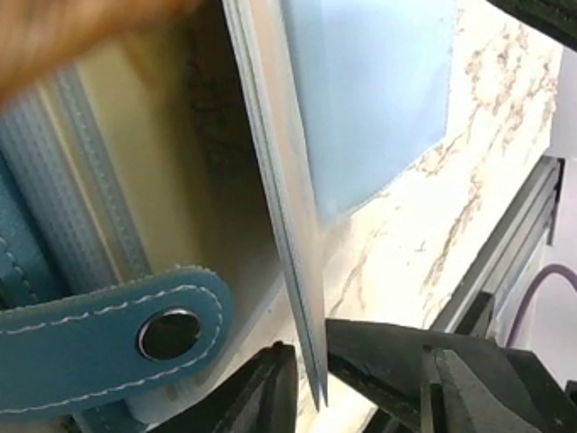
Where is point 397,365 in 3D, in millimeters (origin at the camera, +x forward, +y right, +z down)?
(158, 27, 36)

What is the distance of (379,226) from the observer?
0.254 metres

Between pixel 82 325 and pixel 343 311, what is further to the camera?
pixel 343 311

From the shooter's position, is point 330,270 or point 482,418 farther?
point 330,270

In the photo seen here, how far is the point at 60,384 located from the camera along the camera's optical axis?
102 mm

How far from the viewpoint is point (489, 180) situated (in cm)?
39.6

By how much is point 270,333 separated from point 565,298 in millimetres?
524

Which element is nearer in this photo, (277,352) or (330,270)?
(277,352)

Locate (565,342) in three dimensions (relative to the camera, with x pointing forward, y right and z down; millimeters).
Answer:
(656, 289, 130)

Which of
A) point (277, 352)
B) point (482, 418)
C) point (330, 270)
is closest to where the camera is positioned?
point (482, 418)

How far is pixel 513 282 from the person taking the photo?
526 mm

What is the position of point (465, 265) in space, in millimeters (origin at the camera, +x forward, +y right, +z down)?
(388, 106, 29)

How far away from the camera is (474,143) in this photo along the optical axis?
0.346 m

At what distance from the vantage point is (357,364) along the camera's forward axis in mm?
154

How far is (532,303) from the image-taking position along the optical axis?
2.029ft

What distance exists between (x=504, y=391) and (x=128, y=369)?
0.103m

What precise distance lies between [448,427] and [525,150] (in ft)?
1.331

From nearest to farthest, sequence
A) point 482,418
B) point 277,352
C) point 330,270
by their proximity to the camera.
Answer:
point 482,418, point 277,352, point 330,270

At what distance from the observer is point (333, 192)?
17.2 centimetres

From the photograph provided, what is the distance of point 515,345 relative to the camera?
1.945 feet

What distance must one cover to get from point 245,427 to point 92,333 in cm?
2.7

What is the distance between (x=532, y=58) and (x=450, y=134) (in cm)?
15.9
